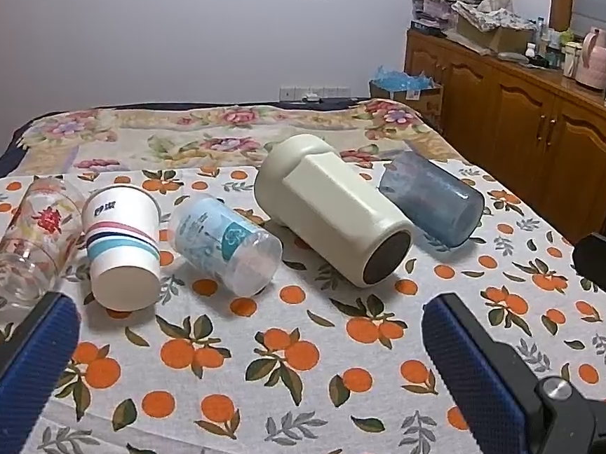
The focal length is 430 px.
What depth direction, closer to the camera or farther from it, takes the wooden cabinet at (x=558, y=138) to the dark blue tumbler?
closer
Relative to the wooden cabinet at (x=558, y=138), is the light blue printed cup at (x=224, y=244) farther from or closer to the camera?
closer
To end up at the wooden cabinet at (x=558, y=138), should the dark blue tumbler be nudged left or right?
right
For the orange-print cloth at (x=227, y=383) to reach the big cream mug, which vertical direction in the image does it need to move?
up
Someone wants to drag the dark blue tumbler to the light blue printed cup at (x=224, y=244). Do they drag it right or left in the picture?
left
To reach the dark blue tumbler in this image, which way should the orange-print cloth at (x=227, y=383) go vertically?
up
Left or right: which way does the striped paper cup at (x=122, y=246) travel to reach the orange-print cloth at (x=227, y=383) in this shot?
right
